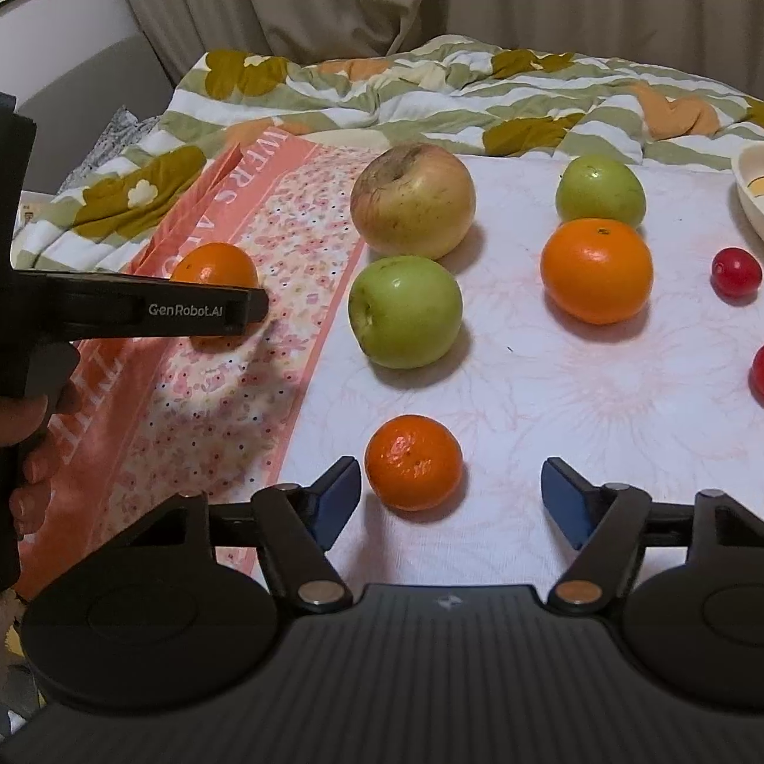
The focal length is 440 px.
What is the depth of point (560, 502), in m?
0.12
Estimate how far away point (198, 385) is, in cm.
22.3
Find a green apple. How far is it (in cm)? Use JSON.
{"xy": [404, 303], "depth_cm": 18.3}
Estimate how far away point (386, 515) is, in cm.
17.3
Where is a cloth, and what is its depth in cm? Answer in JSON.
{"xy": [629, 126], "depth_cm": 63.8}
